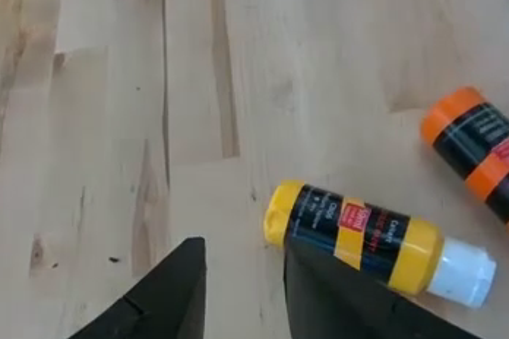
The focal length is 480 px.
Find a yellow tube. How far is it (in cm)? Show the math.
Location: (385, 243)
Edge pixels: (269, 203), (488, 284)
Apparent size = √((488 - 269)² + (284 - 203)²) = 233 px
True size ≈ 9.8 cm
Distance from the camera = focal length · true size / apparent size = 480 · 9.8 / 233 = 20.2 cm
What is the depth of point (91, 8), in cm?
36.5
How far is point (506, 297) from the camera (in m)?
0.214
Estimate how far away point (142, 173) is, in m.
0.288
